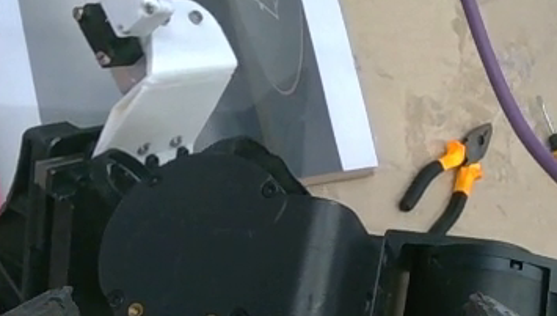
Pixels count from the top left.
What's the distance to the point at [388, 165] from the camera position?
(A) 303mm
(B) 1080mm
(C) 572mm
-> (C) 572mm
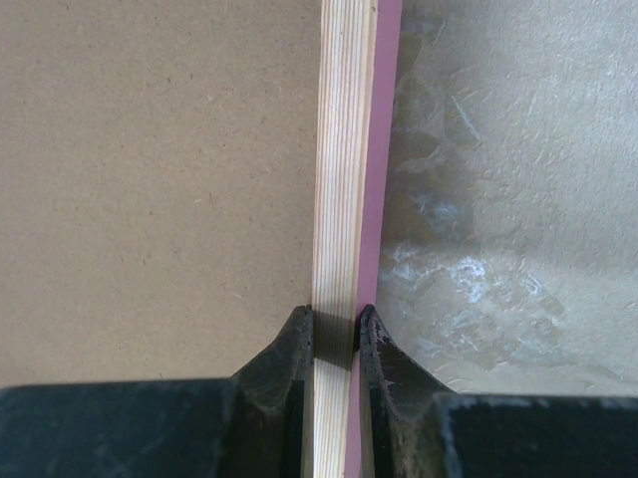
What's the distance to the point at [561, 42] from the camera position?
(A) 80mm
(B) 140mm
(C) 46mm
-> (B) 140mm
